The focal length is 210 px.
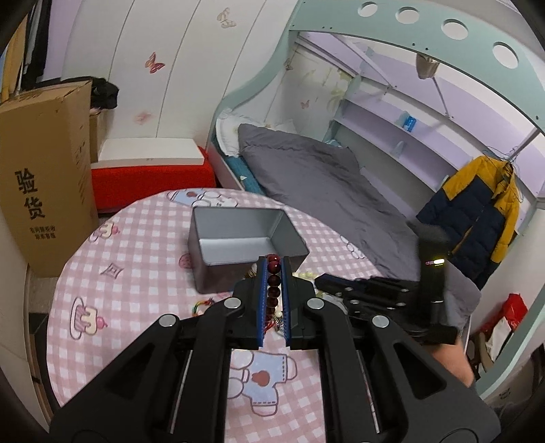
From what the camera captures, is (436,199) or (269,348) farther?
(436,199)

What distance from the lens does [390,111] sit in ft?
4.698

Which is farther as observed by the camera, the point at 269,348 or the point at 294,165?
the point at 294,165

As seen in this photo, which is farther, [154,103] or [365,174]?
[365,174]

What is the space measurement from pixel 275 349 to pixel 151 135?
1395mm

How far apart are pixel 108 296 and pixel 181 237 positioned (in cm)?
14.6

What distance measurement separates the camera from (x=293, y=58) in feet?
4.118

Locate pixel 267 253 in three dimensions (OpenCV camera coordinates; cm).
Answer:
(-1.1, 6.9, 33.6)

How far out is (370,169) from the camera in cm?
169.3

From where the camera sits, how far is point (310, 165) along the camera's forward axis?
4.294ft

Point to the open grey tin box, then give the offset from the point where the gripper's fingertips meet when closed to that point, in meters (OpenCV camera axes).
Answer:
(238, 234), offset (-0.056, 0.004, 0.200)

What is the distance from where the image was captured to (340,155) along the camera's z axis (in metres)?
1.619

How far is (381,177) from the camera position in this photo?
1.616m

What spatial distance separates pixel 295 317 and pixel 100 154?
4.116 ft

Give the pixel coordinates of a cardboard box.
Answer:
(44, 163)

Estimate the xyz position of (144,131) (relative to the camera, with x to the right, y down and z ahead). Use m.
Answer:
(-0.826, -0.508, 1.100)

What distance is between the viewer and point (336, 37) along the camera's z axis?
877 millimetres

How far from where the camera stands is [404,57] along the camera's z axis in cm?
121.6

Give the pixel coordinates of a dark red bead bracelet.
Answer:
(273, 284)

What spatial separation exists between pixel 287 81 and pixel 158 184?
3.822ft
